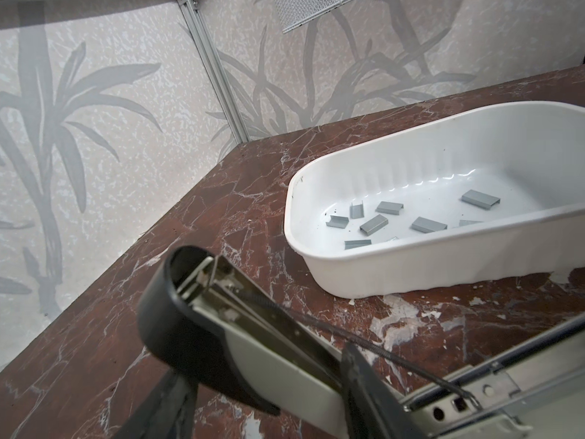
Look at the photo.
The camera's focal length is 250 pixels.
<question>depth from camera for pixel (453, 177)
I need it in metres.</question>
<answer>0.298</answer>
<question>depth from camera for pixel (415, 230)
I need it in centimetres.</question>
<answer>25.9</answer>
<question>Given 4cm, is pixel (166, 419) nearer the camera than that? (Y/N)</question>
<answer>N.</answer>
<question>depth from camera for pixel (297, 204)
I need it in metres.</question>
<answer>0.263</answer>
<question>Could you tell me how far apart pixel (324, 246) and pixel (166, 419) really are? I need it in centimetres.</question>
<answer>22.5</answer>
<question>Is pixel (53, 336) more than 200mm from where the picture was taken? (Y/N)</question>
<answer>Y.</answer>
